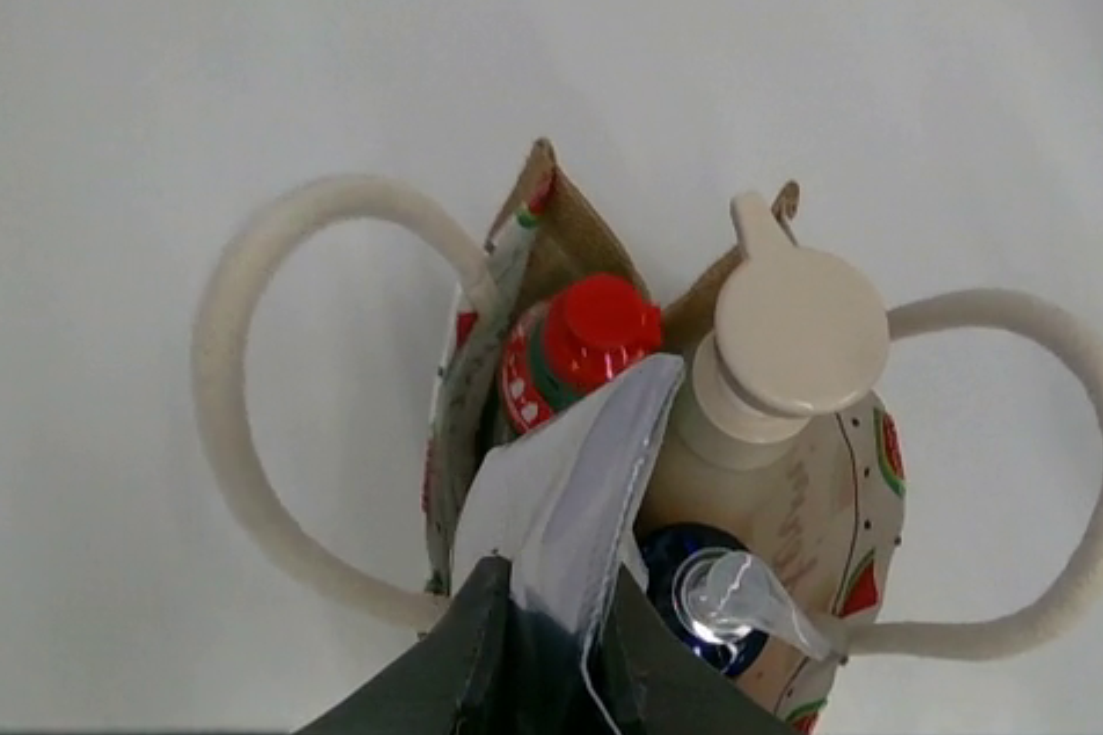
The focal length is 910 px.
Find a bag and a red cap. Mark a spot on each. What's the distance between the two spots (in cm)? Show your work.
Bag: at (550, 242), depth ≈ 31.0 cm
Red cap: at (601, 330), depth ≈ 23.7 cm
Offset in the image plane ≈ 4.4 cm
Depth offset = 31.0 − 23.7 = 7.3 cm
Straight-line distance = √(offset in the image plane² + depth offset²) = √(4.4² + 7.3²) = 8.5 cm
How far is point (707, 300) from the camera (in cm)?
29.4
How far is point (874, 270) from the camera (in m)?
0.481
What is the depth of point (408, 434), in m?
0.430
